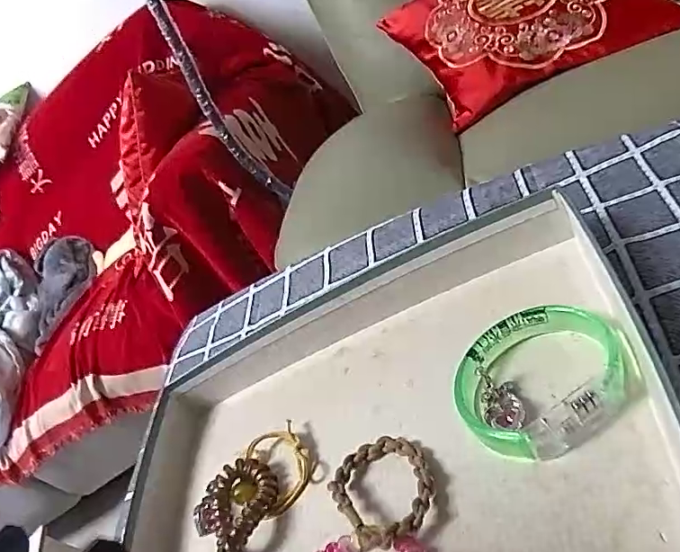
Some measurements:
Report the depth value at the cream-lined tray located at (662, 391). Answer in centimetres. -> About 16.2 centimetres.
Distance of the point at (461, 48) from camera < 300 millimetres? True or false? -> False.
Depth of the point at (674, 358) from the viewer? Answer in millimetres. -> About 199 millimetres.
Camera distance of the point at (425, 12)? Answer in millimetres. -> About 896 millimetres.
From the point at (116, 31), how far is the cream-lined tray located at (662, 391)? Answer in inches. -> About 64.4 inches.
